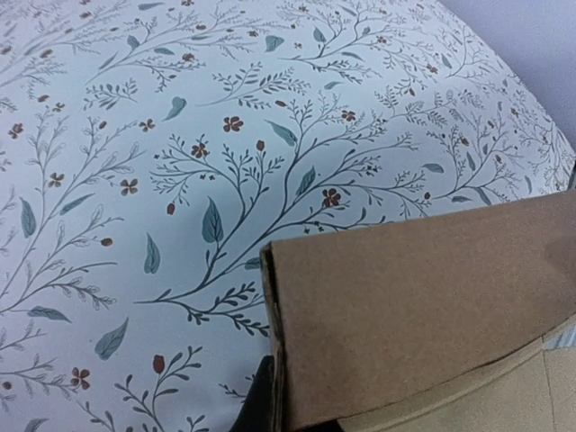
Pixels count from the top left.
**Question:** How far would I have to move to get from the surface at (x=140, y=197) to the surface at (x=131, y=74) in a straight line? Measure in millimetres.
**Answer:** 127 millimetres

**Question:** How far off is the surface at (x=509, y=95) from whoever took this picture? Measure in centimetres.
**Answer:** 37.7 centimetres

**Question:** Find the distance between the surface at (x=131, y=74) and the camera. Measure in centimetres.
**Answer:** 23.5 centimetres

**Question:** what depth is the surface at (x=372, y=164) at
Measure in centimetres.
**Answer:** 24.8 centimetres

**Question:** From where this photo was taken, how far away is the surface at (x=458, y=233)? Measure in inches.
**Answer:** 3.4 inches

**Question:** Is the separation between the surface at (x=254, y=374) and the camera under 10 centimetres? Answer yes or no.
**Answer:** No

